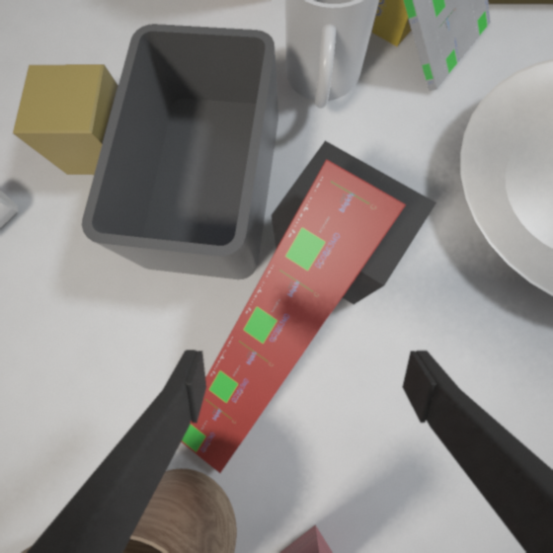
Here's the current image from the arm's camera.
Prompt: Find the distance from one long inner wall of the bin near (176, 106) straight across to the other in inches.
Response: 3.6

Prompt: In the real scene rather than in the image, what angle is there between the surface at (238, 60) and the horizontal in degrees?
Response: 90

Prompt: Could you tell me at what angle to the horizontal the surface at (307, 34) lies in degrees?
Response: 90

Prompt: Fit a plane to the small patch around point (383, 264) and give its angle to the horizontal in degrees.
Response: 0

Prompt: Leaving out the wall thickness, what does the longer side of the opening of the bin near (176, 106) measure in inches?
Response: 6.2

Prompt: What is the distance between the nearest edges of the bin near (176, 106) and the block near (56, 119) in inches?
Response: 0.8

